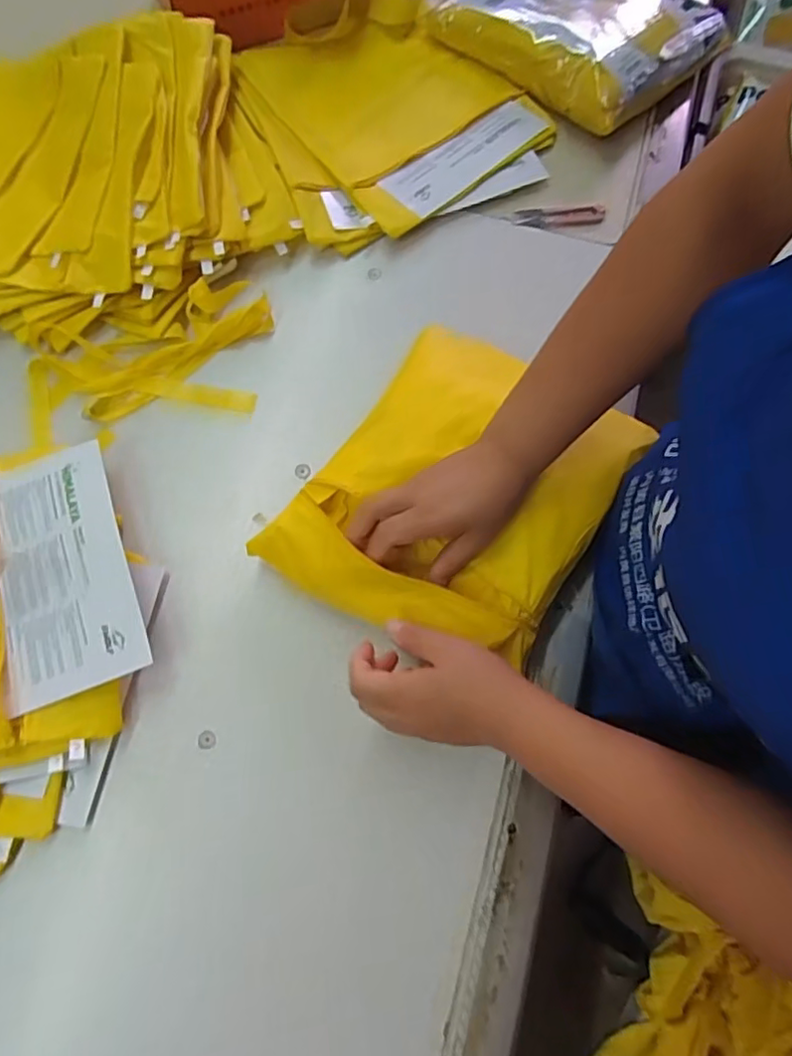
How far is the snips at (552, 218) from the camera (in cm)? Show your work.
Edges: (512, 221), (605, 214)
Actual size ≈ 10.4 cm
Size in pixels = √((605 − 512)² + (221 − 214)²) = 93 px
Focal length ≈ 590 px
Depth = focal length × actual size / size in pixels = 590 × 10.4 / 93 = 66.0 cm
